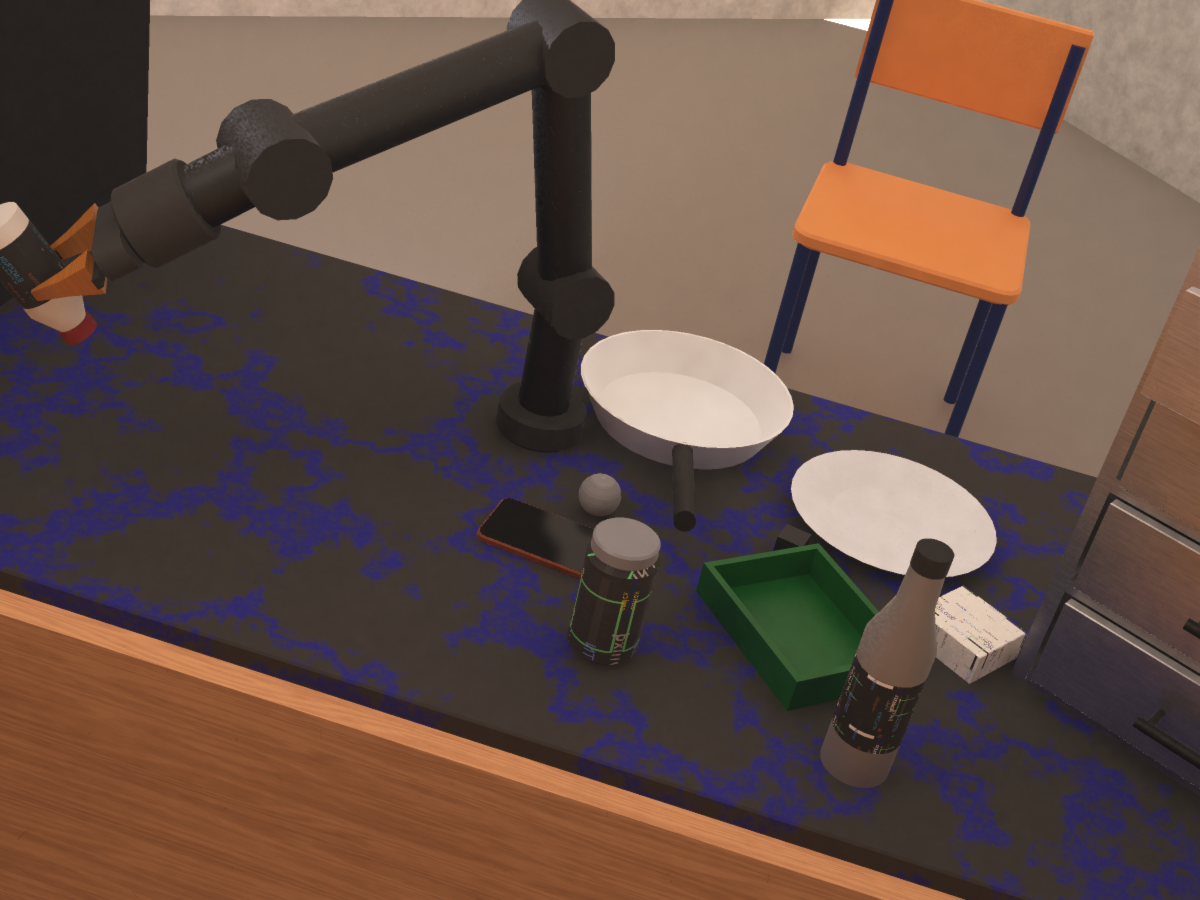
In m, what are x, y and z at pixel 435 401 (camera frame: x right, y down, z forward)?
(-0.178, -0.052, 1.661)

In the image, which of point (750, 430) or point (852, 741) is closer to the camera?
point (852, 741)

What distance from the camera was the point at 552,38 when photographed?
134.1 centimetres

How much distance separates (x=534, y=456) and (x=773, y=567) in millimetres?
286

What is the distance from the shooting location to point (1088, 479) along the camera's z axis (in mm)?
1777

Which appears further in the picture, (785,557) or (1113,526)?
(785,557)

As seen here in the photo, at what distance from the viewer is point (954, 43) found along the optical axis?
3031 millimetres

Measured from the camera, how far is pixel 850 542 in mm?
1571

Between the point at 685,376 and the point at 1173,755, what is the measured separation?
69.9 centimetres

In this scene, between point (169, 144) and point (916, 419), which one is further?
point (169, 144)

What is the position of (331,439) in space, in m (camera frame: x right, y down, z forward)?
(-0.274, -0.011, 1.567)

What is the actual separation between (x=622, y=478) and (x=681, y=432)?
0.121 metres

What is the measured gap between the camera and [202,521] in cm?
142.1

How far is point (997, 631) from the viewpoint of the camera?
144.8 centimetres

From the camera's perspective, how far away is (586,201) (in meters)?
1.476

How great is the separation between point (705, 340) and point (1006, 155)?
3.301 metres

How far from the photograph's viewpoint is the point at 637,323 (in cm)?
344.7

